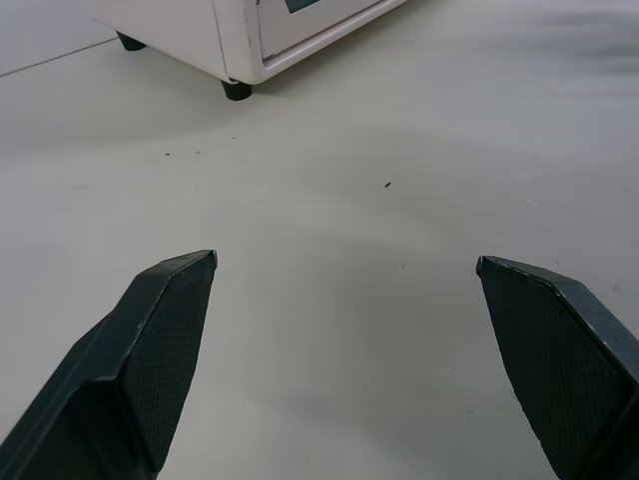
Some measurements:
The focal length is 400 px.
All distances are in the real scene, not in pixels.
What is the direct line distance between point (257, 116) and point (598, 380)?
Answer: Roughly 21.2 cm
Compare the depth of point (598, 380) and point (257, 116). Which is farther?
Answer: Point (257, 116)
How far from the camera would you say point (588, 336) is?
Answer: Roughly 6.3 cm
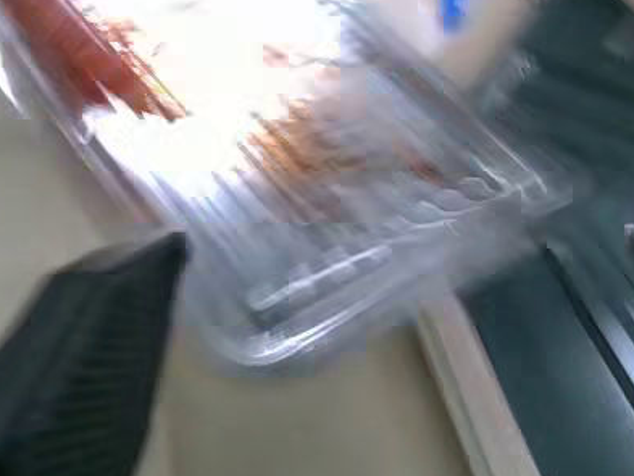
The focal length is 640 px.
What is the direct line distance between point (512, 449) and point (479, 354)?
Answer: Roughly 3.4 cm
Compare the depth of point (58, 412) and point (467, 362). Which is farther?
Answer: Point (467, 362)
How far from the camera would you say point (528, 42) is?
Answer: Roughly 27.1 cm
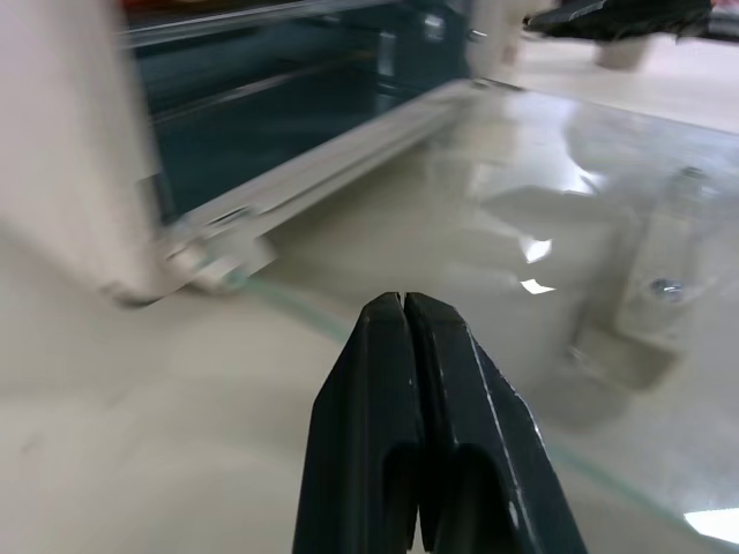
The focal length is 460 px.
What is the direct line distance between point (416, 372) and point (476, 379)?
Answer: Roughly 0.9 cm
Compare the depth of point (285, 199) and point (418, 328). Which is farther?
Answer: Point (285, 199)
How far from the camera would you say point (427, 417) is?
Answer: Roughly 6.3 cm
